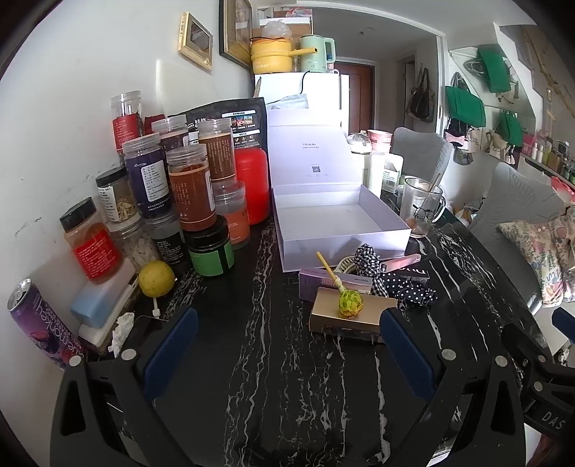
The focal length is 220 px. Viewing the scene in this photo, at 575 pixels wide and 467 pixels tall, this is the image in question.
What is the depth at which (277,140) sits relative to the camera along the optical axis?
0.548 m

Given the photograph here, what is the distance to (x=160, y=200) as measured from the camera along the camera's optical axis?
0.275 meters

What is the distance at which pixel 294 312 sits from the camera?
0.919 feet

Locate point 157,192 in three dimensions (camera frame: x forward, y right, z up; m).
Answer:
(0.266, -0.181, 0.072)

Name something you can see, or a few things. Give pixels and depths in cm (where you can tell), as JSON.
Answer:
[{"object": "glass mug", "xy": [421, 208]}, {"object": "black marble table", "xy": [270, 359], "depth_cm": 22.4}, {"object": "open white box", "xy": [341, 218], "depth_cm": 47.7}, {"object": "pink flat case", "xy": [403, 260], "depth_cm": 30.1}, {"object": "purple box", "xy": [329, 283]}, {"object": "purple can", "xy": [40, 323]}]

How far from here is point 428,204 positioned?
1.179 ft

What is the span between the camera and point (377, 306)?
0.762 ft

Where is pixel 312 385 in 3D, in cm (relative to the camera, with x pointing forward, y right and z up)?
(19.5, 2.7, -14.9)

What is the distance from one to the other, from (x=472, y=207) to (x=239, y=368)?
2.312 metres

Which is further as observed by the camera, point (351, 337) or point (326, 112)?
point (326, 112)

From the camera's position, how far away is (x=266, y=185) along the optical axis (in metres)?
0.448

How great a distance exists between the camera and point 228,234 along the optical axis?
1.091 feet

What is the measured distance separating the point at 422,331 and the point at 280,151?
0.503 meters

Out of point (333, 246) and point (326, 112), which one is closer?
point (333, 246)

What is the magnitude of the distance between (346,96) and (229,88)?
0.630 metres

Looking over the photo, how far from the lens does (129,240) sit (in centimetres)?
28.6

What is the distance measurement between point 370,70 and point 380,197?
12.723 feet

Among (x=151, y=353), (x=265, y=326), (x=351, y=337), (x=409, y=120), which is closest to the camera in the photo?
(x=151, y=353)
